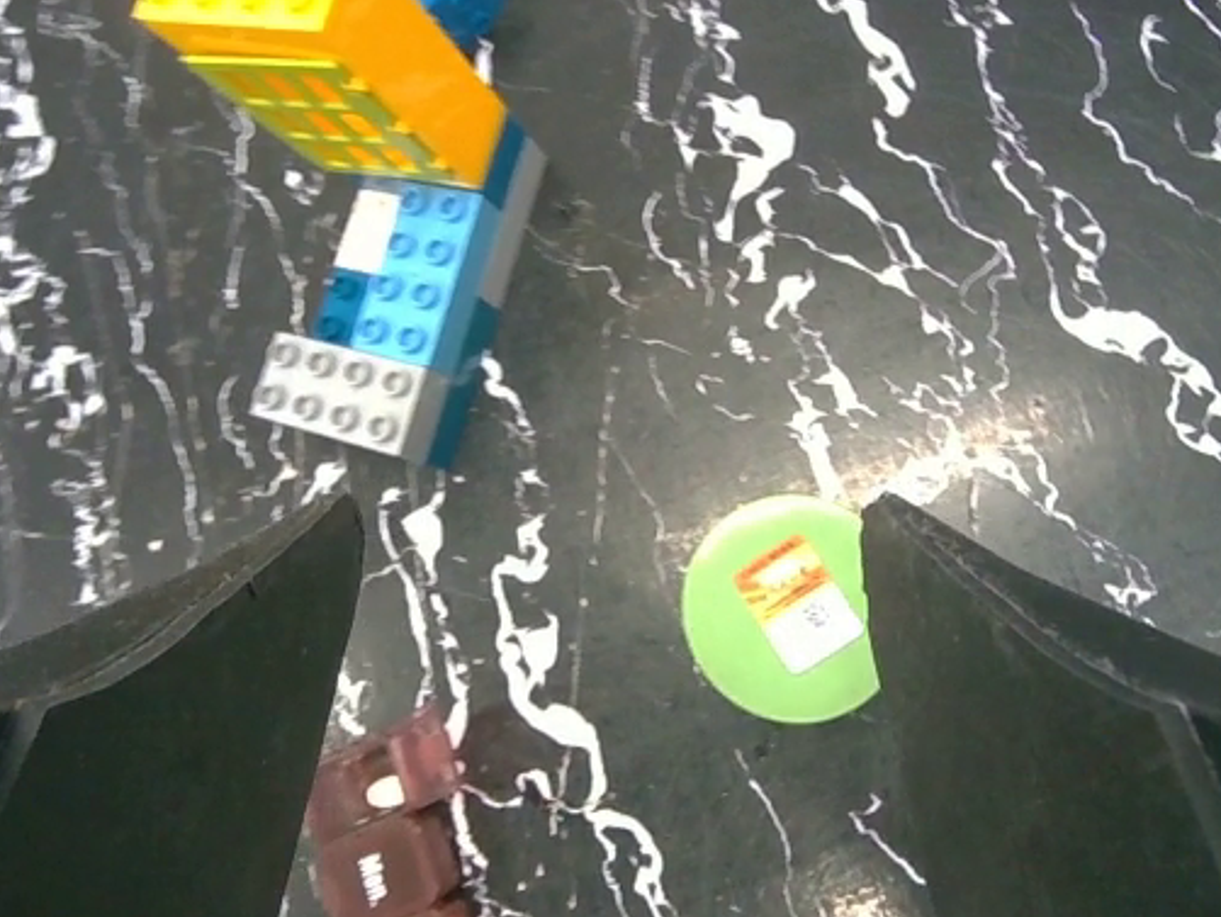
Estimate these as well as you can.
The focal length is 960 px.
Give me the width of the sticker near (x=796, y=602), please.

1.8 centimeters

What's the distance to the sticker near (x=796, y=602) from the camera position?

20.6 centimeters

